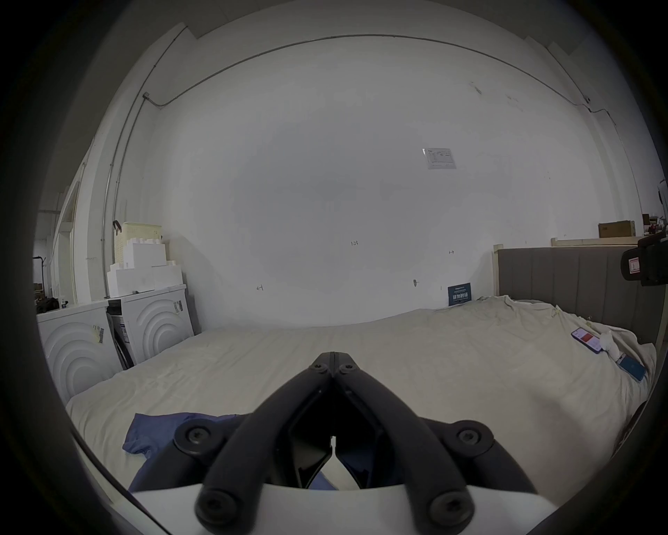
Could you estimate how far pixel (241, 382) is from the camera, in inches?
21.4
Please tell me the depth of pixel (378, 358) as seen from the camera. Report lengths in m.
0.646
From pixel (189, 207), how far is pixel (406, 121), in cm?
177.4
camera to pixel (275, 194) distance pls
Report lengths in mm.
1186
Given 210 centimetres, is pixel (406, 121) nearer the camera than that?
Yes
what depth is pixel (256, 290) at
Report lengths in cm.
123.3
